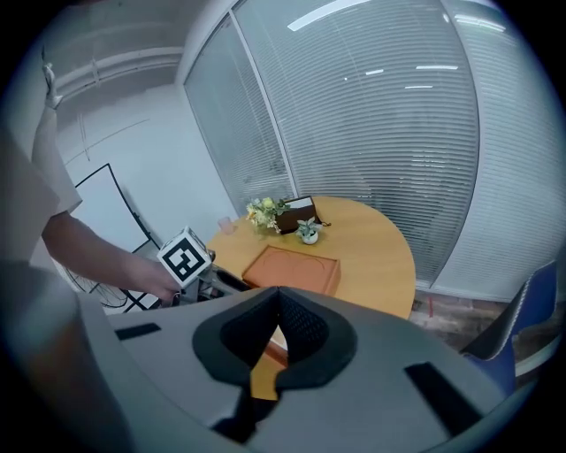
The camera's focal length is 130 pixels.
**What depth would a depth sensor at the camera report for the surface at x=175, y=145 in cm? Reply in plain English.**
Maybe 122 centimetres.

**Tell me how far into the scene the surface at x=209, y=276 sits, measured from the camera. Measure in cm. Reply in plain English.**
Roughly 21 centimetres from the viewpoint.

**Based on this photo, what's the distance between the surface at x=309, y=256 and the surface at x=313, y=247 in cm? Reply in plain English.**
14 centimetres or so.

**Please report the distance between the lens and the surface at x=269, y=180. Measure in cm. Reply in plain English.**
I'd say 112 centimetres.

